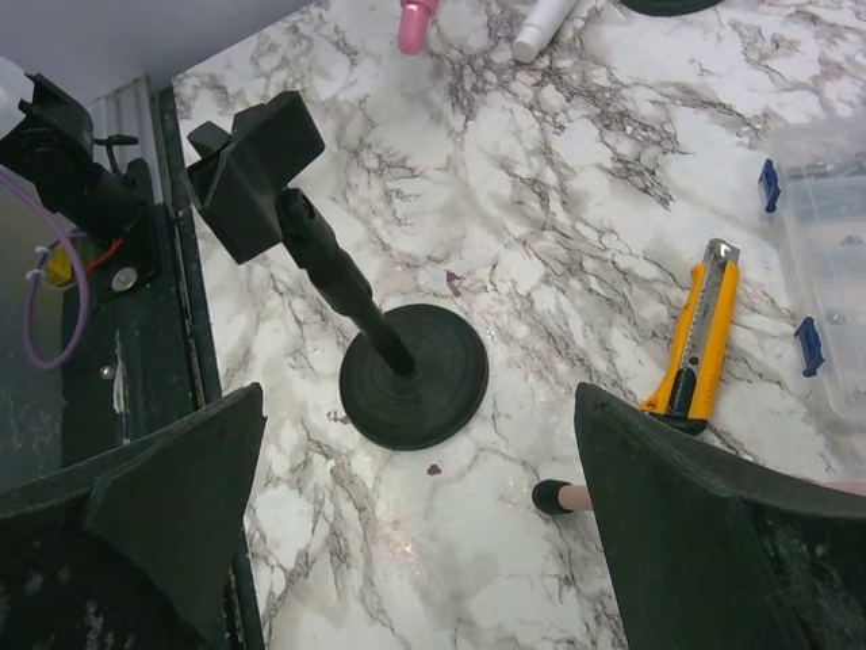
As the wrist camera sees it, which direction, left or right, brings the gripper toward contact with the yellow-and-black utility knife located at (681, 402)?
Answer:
right
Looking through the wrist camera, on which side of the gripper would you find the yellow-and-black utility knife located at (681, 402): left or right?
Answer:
right
